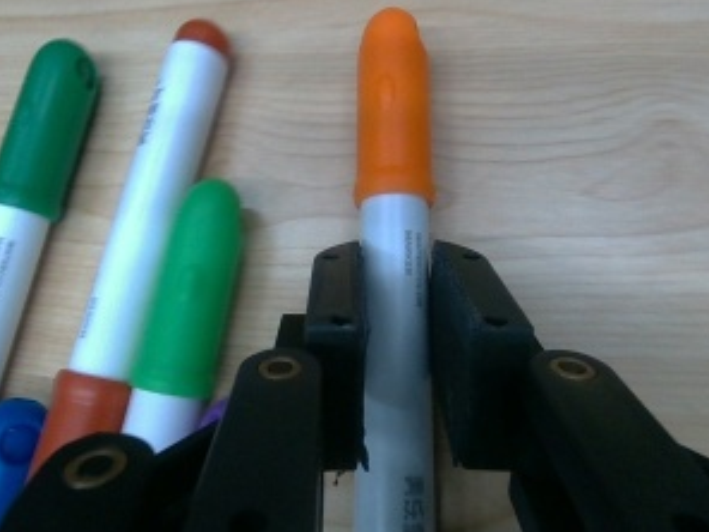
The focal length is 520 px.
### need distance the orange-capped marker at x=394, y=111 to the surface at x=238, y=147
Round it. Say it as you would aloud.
five centimetres

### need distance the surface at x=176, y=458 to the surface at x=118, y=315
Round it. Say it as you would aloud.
five centimetres

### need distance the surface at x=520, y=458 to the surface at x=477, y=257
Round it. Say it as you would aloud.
three centimetres

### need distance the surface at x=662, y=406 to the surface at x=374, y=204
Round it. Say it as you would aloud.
seven centimetres

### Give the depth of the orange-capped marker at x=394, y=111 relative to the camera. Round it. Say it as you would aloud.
ten centimetres

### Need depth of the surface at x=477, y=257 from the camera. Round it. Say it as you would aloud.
nine centimetres

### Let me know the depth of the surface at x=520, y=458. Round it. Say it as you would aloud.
seven centimetres

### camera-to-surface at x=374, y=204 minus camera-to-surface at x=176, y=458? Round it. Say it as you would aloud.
three centimetres

